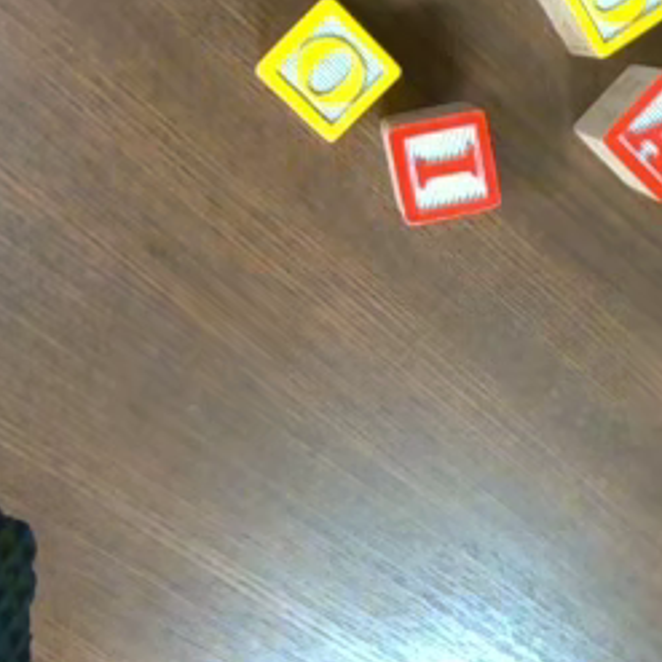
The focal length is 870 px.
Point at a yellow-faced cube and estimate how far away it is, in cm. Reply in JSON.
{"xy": [331, 71], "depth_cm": 24.8}
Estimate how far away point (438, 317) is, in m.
0.30
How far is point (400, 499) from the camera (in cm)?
31.9
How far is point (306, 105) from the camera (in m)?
0.25
